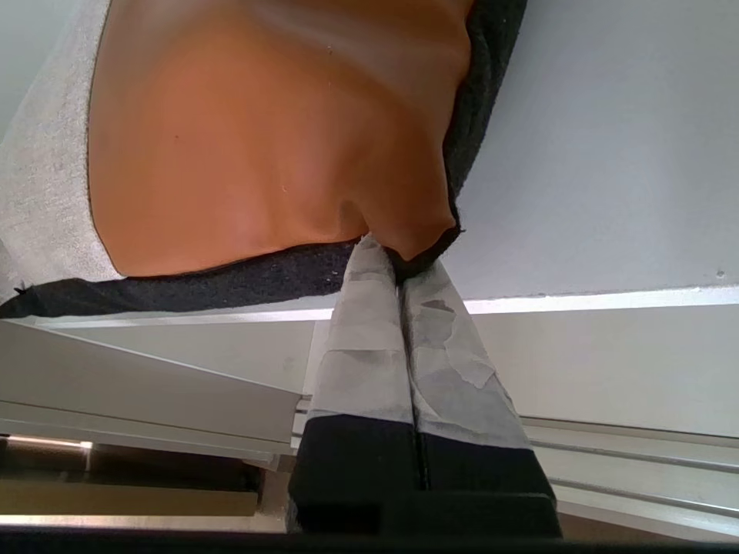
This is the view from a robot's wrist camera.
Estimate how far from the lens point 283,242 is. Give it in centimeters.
around 18.3 cm
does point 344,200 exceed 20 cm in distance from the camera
nope
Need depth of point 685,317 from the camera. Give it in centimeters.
around 51.7 cm
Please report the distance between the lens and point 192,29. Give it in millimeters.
around 179 mm
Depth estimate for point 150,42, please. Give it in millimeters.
around 201 mm
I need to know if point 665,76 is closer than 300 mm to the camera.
yep
